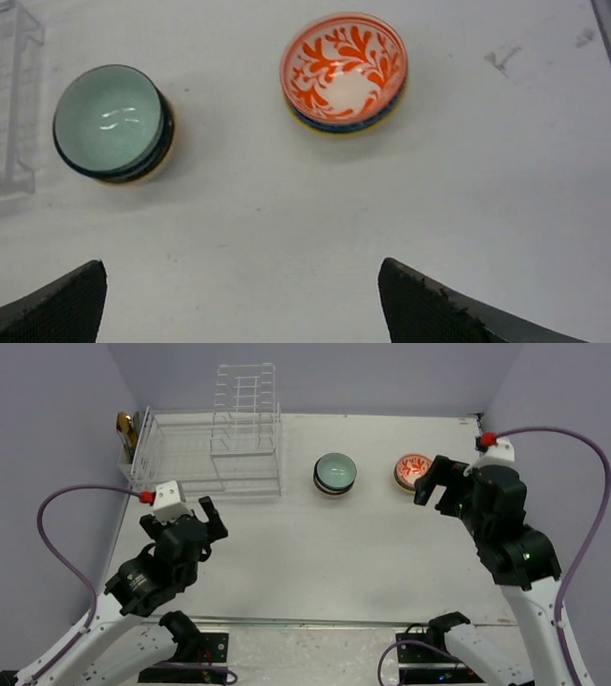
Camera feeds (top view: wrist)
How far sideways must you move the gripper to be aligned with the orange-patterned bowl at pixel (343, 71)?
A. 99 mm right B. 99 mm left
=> A
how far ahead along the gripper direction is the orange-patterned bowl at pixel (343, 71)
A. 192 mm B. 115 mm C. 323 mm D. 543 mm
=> C
